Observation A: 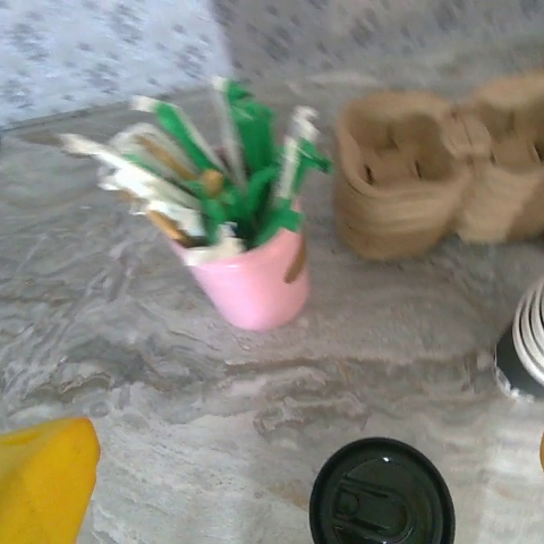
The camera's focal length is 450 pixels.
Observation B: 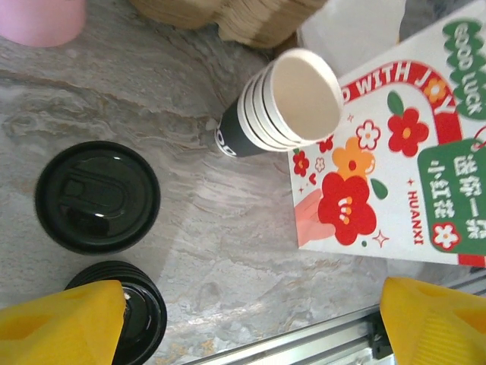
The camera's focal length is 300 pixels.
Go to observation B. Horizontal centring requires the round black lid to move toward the right.
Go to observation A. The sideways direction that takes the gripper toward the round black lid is right.
